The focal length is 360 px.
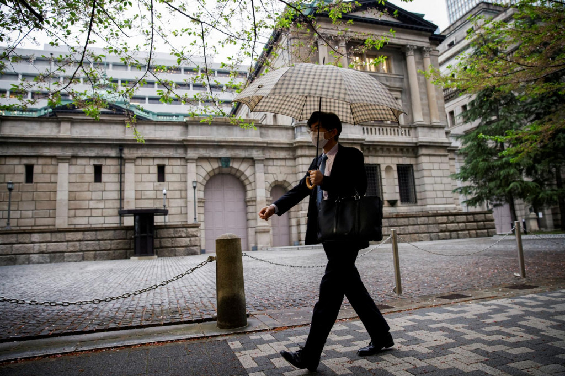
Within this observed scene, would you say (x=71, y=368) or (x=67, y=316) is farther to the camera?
(x=67, y=316)

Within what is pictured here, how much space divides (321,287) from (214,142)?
18825 millimetres

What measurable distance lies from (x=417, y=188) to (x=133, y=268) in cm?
1991

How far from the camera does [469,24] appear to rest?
39.9 m

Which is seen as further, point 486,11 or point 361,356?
point 486,11

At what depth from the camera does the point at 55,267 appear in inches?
491

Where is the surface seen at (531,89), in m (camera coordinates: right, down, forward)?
(6.66, -2.65, 9.58)

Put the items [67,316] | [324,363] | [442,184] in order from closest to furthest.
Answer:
[324,363]
[67,316]
[442,184]

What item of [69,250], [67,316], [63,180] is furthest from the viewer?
[63,180]

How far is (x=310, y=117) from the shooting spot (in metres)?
3.32

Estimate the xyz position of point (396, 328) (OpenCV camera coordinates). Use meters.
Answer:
(1.26, 1.55, 3.95)

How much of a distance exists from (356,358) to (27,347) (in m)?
3.29

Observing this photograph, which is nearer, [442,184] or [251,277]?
[251,277]

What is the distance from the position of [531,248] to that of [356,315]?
12.0 meters

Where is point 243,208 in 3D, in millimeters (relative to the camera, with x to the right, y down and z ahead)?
(-2381, 1266, 21922)

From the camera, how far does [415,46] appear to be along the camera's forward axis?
1045 inches

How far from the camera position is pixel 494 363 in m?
2.85

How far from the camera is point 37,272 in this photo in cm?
1097

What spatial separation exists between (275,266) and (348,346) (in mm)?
7755

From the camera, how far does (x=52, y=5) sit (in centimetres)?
584

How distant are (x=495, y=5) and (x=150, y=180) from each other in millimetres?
17476

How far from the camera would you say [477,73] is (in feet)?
31.1

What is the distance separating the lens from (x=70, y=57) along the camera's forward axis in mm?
6812
